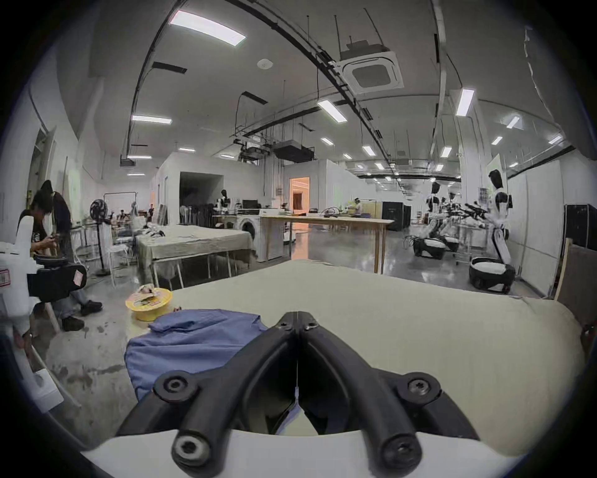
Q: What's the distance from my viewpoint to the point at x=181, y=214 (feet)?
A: 19.1ft.
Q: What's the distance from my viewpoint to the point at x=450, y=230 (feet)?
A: 11.9ft.
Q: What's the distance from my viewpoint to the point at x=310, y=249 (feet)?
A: 13.9ft.
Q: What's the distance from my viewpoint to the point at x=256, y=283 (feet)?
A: 3.4ft.
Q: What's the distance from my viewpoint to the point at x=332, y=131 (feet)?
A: 24.5ft.
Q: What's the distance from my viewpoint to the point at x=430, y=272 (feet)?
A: 7.8ft.
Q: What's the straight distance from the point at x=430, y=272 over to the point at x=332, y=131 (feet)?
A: 25.3ft.
